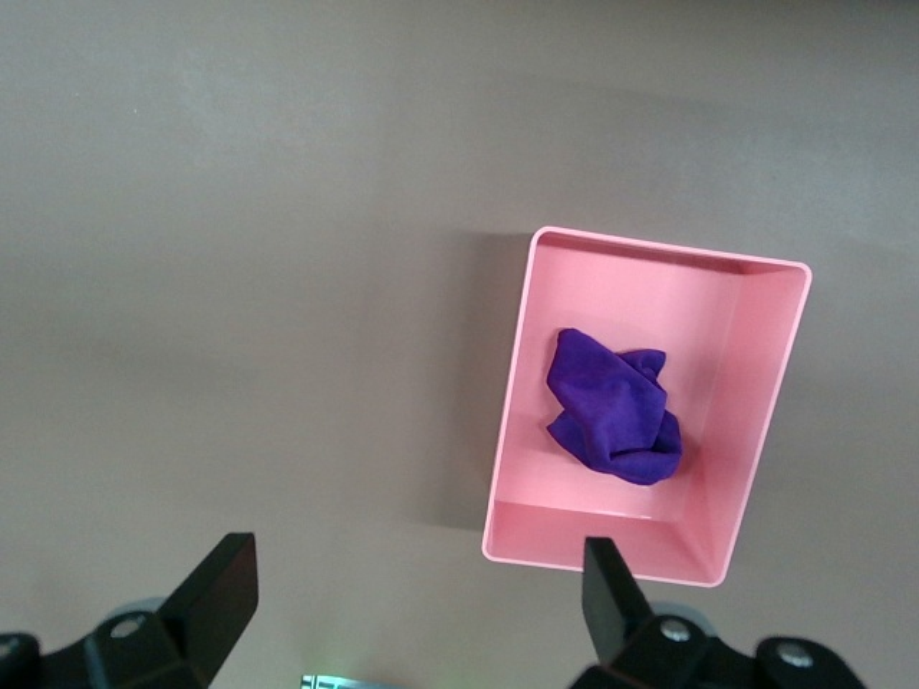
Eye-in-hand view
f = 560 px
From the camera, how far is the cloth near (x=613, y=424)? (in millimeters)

564 mm.

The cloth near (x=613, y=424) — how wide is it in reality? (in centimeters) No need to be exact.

14 cm.

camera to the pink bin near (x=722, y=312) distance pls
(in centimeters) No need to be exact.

58 cm.

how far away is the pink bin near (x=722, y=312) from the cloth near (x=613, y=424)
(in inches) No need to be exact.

6 in.

